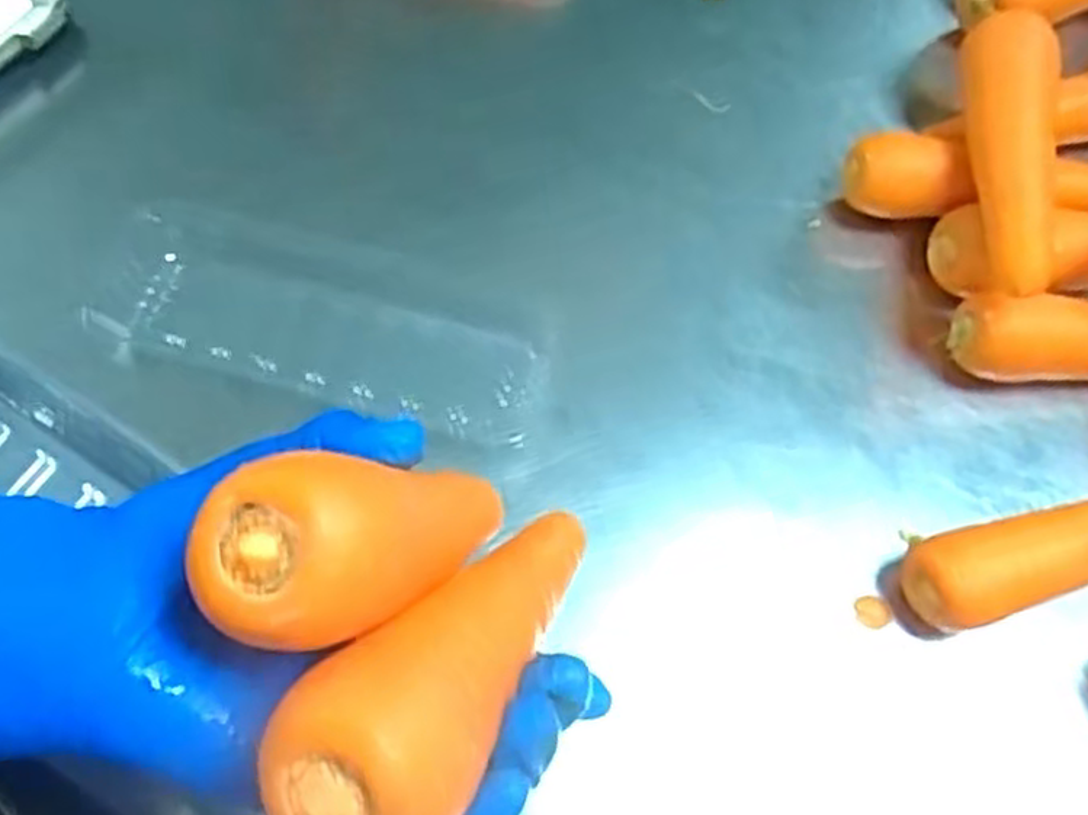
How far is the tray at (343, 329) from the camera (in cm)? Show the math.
Opposite edges: (109, 260), (542, 395)
Physical span: about 24.0 cm
Apparent span = sqrt((542 - 109)^2 + (395 - 260)^2) = 454 px
Focal length: about 1010 px
Distance from the camera = focal length * physical span / apparent span = 1010 * 24.0 / 454 = 53.4 cm
